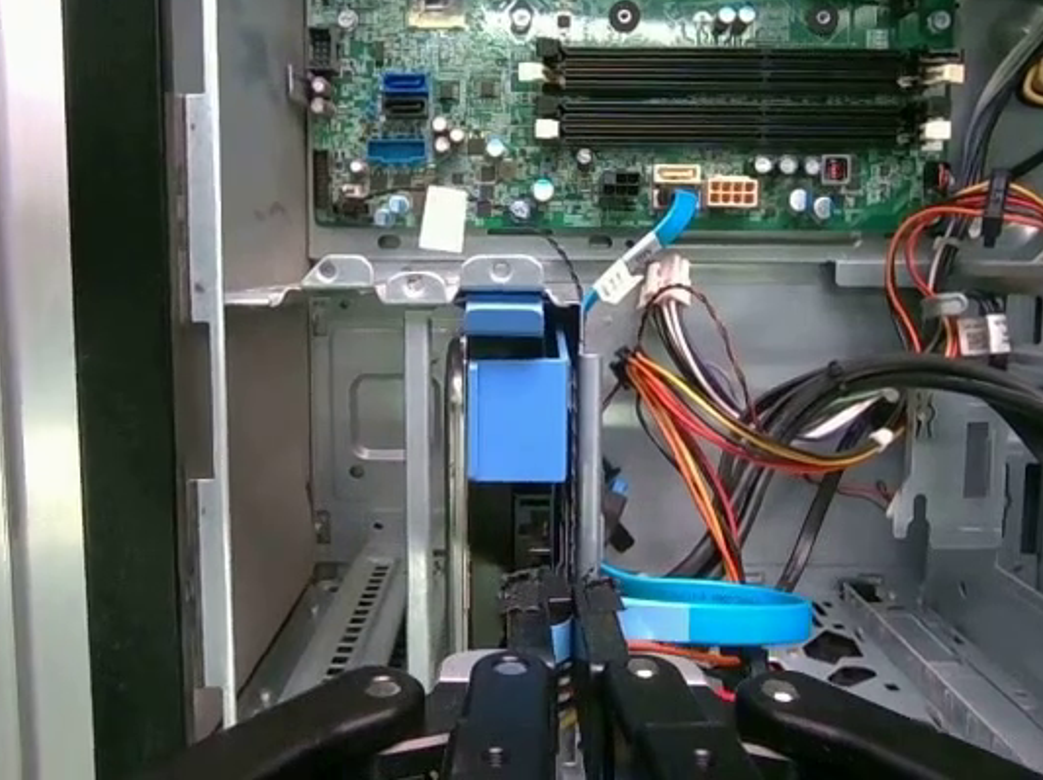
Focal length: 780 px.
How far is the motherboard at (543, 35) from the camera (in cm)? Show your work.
Actual span ≈ 24.6 cm
Endpoints: (310, 34), (956, 38)
Apparent span = √((956 - 310)² + (38 - 34)²) = 646 px
Depth = focal length × actual span / apparent span = 780 × 24.6 / 646 = 29.7 cm
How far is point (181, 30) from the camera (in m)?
0.149
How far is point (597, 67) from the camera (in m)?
0.292
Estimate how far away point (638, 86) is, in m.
0.292
